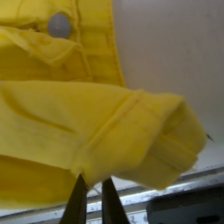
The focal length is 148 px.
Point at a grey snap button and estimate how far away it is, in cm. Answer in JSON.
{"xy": [58, 25], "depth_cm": 10.5}
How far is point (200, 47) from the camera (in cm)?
10.0
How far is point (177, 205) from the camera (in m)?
0.12
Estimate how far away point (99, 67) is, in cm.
11.3
